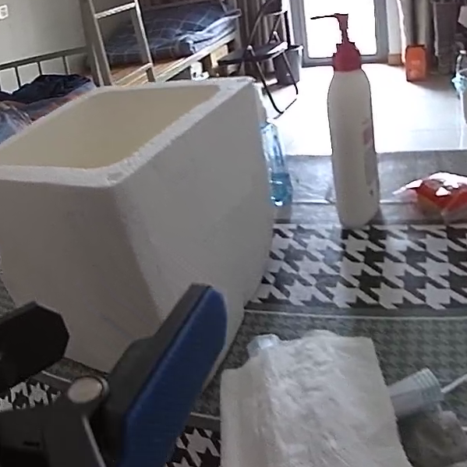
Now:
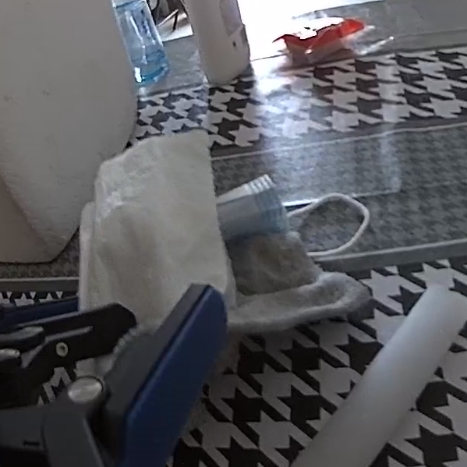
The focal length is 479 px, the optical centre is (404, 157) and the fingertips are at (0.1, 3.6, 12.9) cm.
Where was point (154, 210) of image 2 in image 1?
[337, 400]
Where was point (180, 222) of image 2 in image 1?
[362, 412]
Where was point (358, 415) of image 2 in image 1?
out of view
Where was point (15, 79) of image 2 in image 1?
[177, 230]
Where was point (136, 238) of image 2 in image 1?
[317, 420]
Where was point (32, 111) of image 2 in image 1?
[190, 260]
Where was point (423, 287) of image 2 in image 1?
out of view
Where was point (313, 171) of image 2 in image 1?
[461, 347]
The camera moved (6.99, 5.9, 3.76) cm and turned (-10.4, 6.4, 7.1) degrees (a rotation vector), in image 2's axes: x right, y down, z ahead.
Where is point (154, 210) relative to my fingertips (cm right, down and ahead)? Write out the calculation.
Same point in image 1: (337, 400)
Lens distortion: too large to triangulate
Depth by eye ≈ 17.4 cm
Right of the camera ≈ -10.1 cm
Down from the camera ≈ 2.2 cm
From the fingertips = (right, down, depth) - fingertips = (-10.1, 2.2, 17.4) - (0.1, 3.6, 12.9) = (-10.2, -1.4, 4.5) cm
Between the fingers? no
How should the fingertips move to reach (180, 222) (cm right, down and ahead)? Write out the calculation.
Same point in image 1: (362, 412)
Lens distortion: too large to triangulate
Depth by eye ≈ 17.6 cm
Right of the camera ≈ -9.0 cm
Down from the camera ≈ 2.6 cm
From the fingertips = (right, down, depth) - fingertips = (-9.0, 2.6, 17.6) - (0.1, 3.6, 12.9) = (-9.1, -1.0, 4.7) cm
Between the fingers? no
